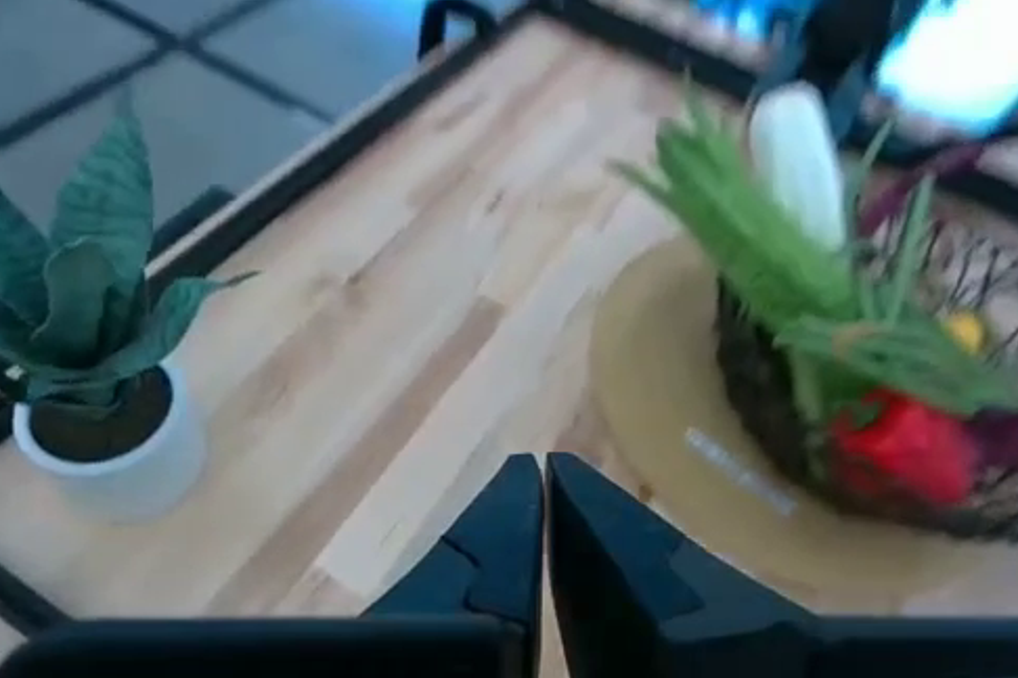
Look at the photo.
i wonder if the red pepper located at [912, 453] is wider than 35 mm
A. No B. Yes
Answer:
B
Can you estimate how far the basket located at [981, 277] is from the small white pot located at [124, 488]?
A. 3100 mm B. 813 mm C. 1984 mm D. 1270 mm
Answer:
B
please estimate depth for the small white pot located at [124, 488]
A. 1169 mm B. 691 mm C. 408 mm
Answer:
C
